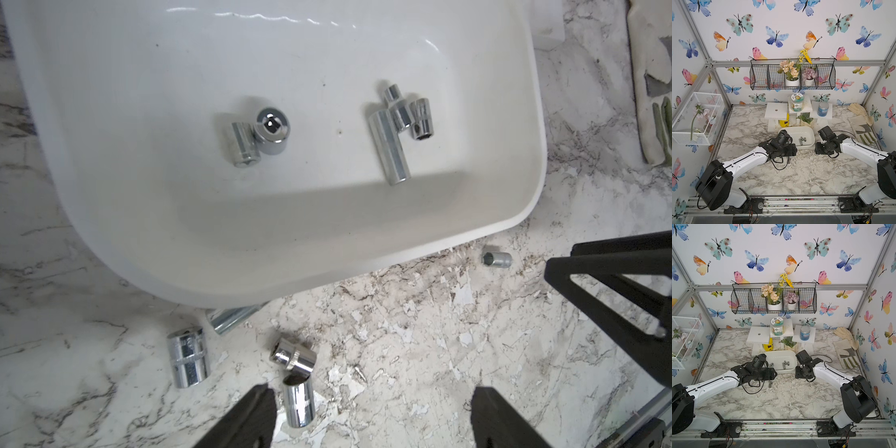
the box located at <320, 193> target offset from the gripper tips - Left 0.034 metres; up 0.035 metres; forward 0.116 metres
